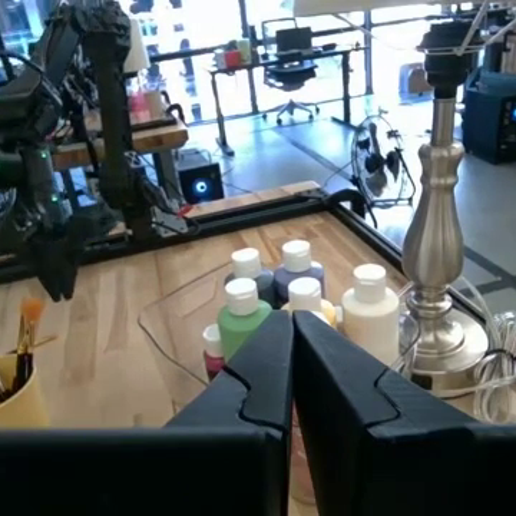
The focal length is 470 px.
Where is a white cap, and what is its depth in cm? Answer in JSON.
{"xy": [240, 287], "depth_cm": 39.7}
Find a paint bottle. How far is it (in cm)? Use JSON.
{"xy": [297, 267], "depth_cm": 44.4}
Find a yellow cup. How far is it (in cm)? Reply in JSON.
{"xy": [20, 413], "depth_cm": 40.9}
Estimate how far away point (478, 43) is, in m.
0.39
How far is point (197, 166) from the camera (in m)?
2.46
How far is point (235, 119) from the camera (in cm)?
481.9
